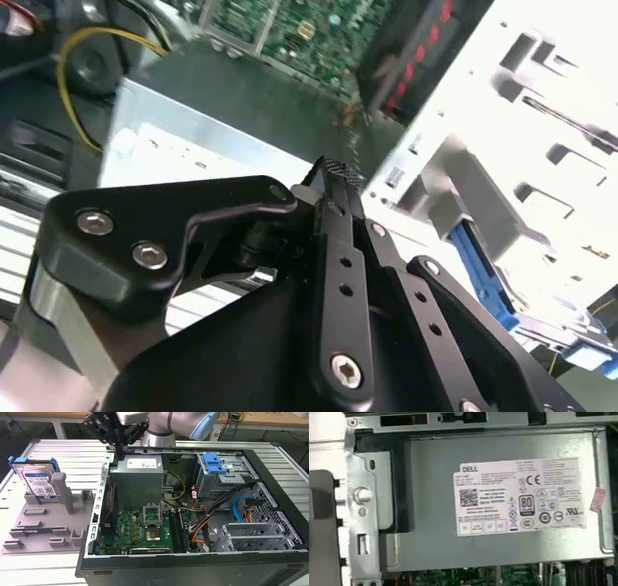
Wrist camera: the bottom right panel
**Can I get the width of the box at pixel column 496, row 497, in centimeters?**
7.8 cm

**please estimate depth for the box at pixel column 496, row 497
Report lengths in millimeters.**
219 mm

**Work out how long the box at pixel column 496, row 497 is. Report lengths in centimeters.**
11.0 cm

